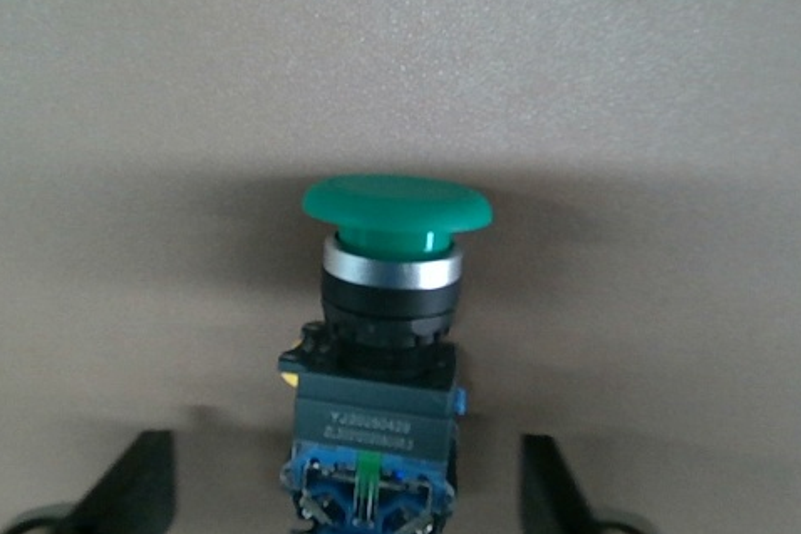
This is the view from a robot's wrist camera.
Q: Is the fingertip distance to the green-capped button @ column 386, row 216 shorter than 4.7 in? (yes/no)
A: yes
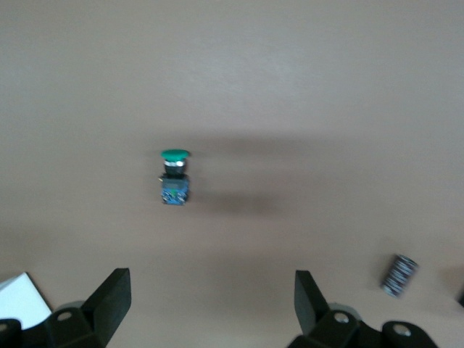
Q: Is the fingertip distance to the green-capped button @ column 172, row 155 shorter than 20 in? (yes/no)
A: yes
